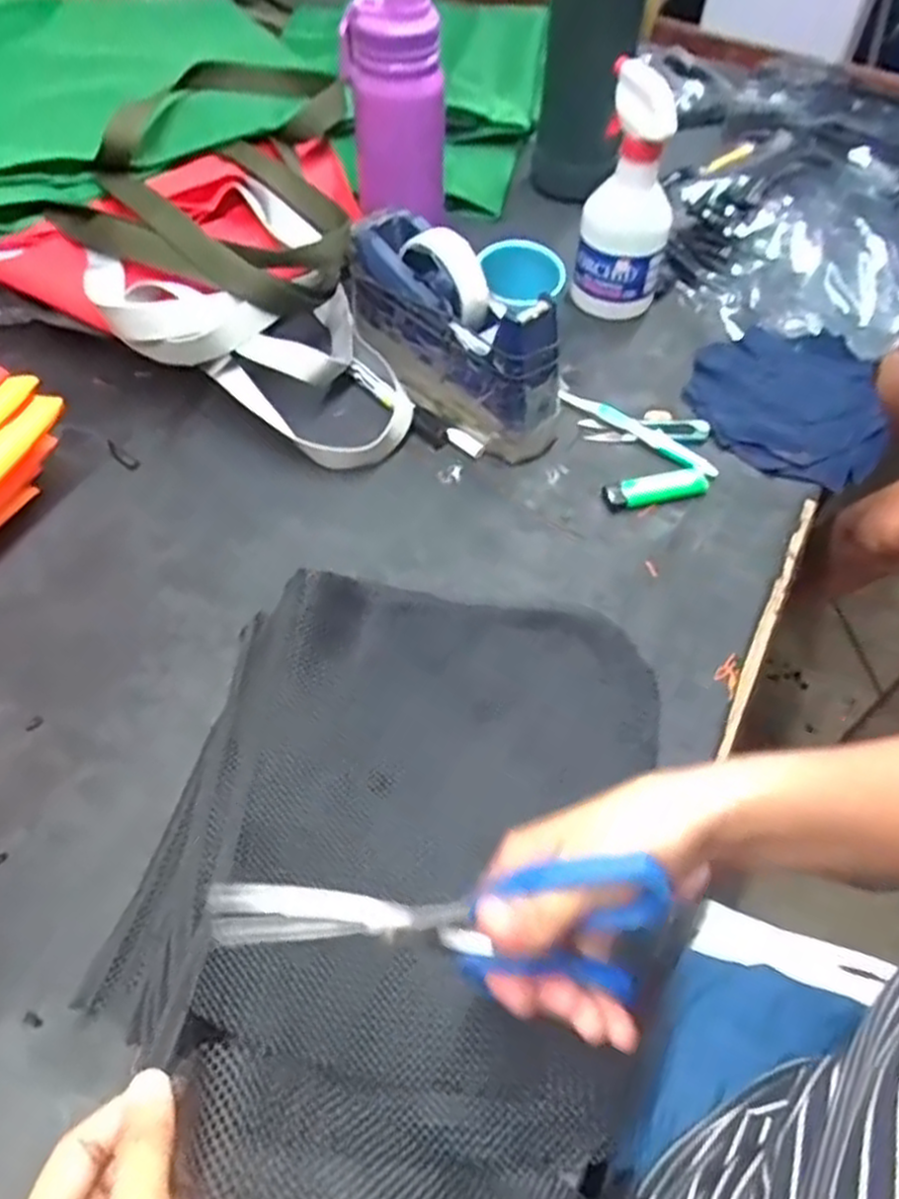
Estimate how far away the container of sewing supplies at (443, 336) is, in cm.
61.6
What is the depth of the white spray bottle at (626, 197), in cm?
67.8
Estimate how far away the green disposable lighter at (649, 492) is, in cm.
59.8
